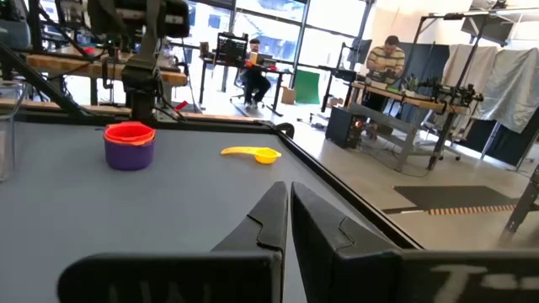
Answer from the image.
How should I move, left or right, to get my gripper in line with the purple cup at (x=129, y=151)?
left
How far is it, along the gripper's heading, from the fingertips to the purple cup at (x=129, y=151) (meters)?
0.328
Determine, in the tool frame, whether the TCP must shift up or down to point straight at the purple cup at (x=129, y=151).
down
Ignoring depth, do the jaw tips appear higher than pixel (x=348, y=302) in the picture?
yes
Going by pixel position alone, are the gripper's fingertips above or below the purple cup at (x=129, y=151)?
below
